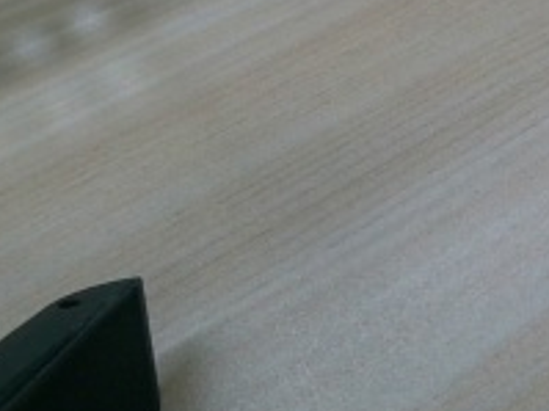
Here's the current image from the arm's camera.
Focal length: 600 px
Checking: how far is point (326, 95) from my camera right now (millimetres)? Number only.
136
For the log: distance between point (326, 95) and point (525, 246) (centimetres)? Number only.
5.6
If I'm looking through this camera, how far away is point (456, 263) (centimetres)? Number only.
10.9
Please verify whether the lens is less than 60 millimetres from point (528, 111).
No.
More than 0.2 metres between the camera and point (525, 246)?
No.
